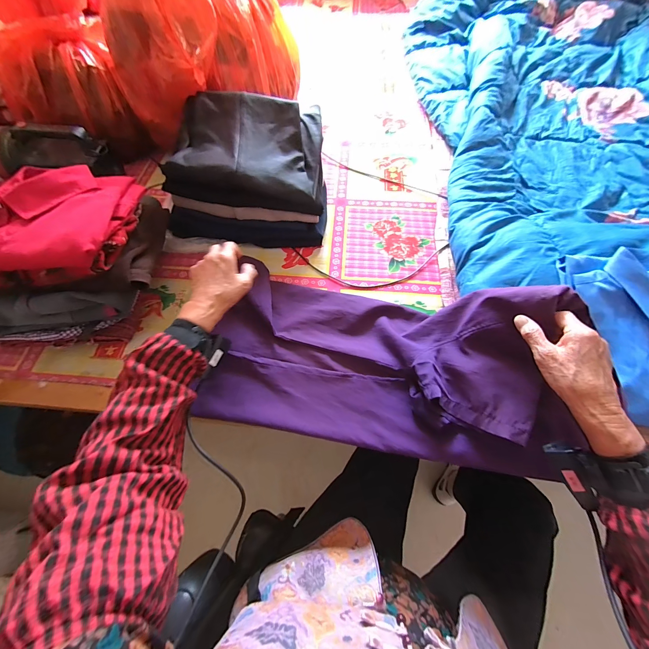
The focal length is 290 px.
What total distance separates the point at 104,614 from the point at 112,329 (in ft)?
1.39

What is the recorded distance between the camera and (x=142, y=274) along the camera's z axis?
482 mm

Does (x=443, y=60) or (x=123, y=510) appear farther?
(x=443, y=60)

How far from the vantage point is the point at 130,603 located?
20.3 cm

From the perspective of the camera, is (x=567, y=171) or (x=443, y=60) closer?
(x=567, y=171)

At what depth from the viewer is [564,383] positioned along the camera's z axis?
32.5cm

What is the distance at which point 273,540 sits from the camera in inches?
22.00

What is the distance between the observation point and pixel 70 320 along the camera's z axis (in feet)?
1.54

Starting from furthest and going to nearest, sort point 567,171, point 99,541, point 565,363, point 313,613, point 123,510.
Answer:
point 567,171, point 565,363, point 313,613, point 123,510, point 99,541

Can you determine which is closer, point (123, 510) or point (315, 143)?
point (123, 510)

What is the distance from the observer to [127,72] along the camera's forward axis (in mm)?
601

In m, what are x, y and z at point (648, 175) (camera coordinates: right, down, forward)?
(0.759, -0.348, 0.681)

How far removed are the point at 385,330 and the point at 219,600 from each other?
1.726ft

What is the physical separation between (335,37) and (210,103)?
93.9 cm

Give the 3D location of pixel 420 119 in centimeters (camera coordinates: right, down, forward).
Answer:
(28.4, -60.5, 85.7)

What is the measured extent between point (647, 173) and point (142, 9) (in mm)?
1126

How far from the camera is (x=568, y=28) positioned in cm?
100.6

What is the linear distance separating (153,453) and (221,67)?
0.72 meters

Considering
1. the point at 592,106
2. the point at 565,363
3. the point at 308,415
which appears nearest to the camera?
the point at 565,363

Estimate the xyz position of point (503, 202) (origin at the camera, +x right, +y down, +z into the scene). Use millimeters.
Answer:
(379, -258, 615)

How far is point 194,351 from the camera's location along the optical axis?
374 millimetres

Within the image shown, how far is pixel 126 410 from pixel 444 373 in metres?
0.43

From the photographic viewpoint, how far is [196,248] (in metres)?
0.61
